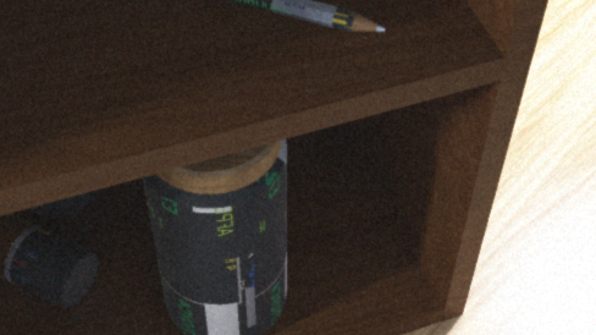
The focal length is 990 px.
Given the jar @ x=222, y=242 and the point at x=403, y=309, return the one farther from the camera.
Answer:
The point at x=403, y=309.
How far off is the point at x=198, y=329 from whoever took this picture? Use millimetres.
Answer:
523 millimeters.
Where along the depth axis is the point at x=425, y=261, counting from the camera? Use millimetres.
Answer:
561 millimeters.
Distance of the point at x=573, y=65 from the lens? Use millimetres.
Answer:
690 millimeters.
